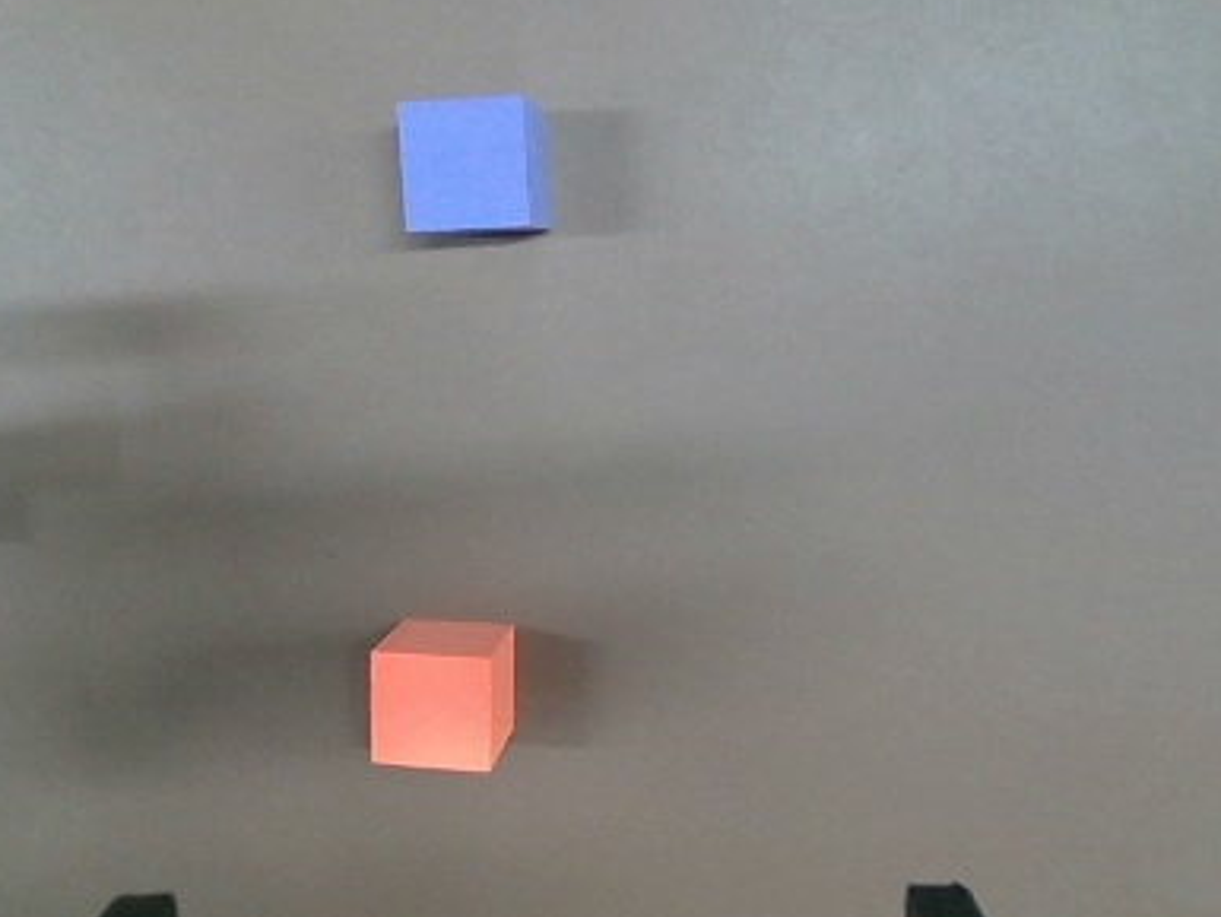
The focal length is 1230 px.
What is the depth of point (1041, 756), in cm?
64.4
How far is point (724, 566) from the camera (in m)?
0.648
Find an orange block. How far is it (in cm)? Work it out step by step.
Pixel: (439, 671)
Opposite edges: (442, 623), (442, 769)
Apparent span = 769 − 623 = 146 px
True span ≈ 7.5 cm
Distance from the camera = focal length × true span ÷ apparent span = 1230 × 7.5 ÷ 146 = 63.2 cm
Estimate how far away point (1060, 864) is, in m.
0.652
